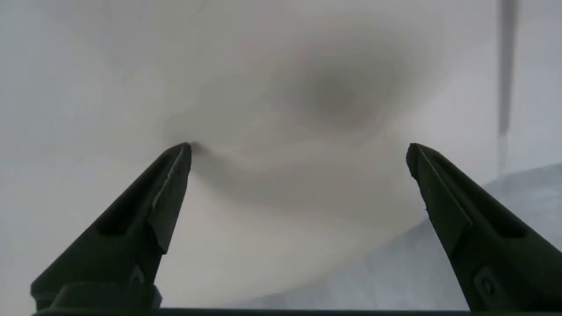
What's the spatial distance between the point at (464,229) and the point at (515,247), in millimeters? 15
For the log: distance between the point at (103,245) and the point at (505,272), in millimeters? 104
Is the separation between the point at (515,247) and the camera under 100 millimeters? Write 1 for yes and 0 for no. 1
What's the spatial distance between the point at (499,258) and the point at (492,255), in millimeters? 3
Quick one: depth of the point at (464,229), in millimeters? 88
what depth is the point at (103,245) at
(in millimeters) 74
